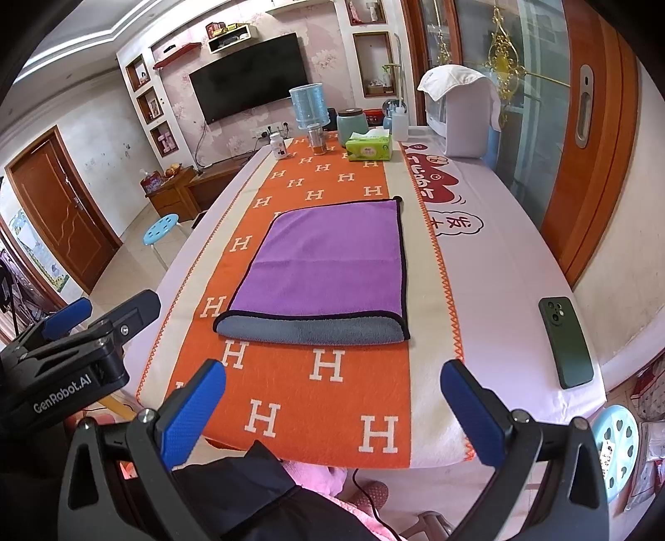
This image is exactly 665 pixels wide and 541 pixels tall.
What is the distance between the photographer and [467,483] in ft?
2.10

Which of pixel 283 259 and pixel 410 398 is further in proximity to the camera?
pixel 283 259

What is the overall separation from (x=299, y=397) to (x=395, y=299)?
0.20 m

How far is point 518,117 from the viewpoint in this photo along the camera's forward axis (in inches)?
19.51

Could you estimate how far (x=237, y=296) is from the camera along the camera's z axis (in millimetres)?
432

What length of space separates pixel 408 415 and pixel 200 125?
2.91 metres

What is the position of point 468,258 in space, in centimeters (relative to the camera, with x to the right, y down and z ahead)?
(23.7, -4.8, 40.0)

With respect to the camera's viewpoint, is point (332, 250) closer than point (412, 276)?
No

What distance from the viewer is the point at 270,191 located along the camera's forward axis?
69.2cm

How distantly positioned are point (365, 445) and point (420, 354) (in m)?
0.14

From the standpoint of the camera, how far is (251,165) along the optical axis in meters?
0.89

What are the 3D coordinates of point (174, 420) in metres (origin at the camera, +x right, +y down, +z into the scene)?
(-0.056, 0.047, 0.067)

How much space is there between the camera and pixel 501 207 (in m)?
0.48

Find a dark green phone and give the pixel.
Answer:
(565,341)

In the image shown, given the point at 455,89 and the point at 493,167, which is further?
the point at 493,167

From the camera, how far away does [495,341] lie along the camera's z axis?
0.30m

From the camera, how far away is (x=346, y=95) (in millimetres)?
1787

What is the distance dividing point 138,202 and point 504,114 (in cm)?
419.5
